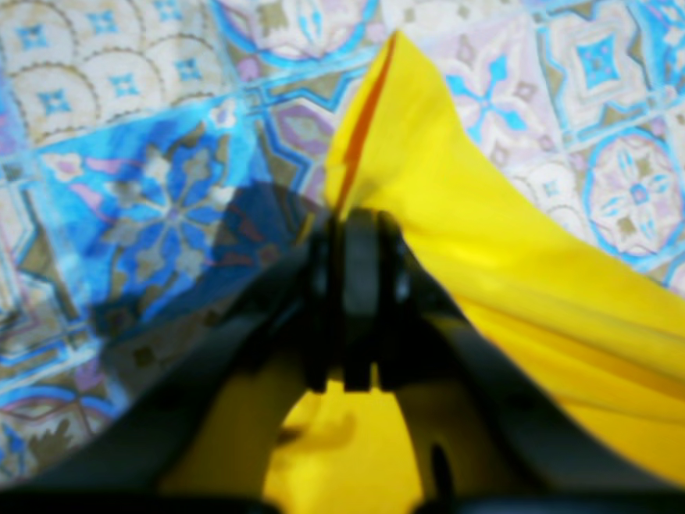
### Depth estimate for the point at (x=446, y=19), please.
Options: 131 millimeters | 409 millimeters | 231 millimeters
231 millimeters

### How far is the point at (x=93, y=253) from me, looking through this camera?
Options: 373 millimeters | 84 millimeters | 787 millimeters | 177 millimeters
177 millimeters

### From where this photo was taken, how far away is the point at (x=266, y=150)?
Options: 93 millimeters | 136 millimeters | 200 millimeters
200 millimeters

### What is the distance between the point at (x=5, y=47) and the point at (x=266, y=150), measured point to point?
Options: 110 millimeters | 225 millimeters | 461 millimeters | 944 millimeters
110 millimeters

